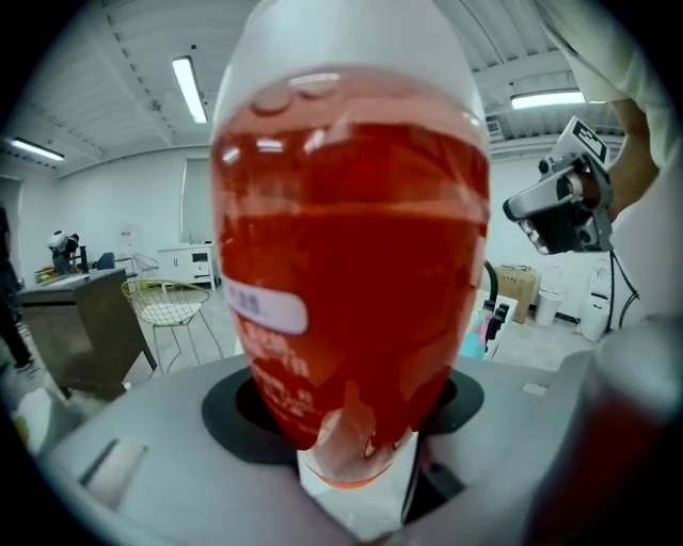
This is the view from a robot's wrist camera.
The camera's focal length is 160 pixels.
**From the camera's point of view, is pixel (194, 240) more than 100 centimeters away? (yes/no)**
yes

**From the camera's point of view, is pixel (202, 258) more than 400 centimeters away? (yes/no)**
no

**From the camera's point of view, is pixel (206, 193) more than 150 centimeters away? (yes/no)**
yes

